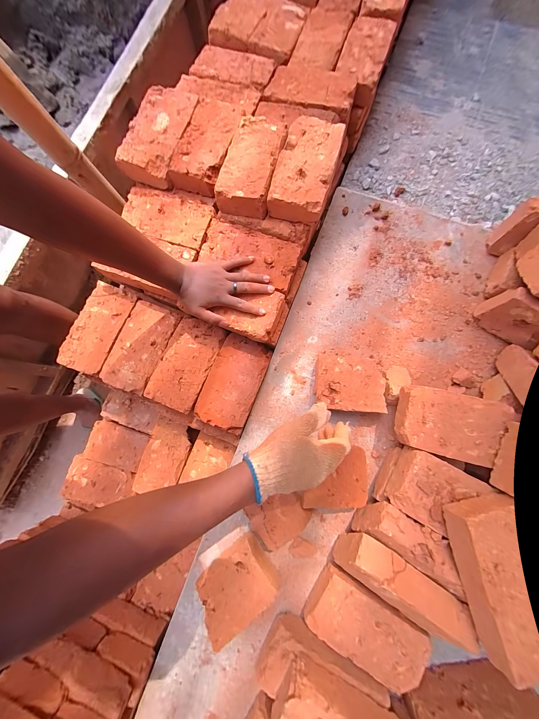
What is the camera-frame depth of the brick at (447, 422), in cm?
41.4
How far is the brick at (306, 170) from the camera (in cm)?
49.9
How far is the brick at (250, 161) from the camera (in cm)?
50.7
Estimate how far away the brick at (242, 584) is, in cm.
46.1
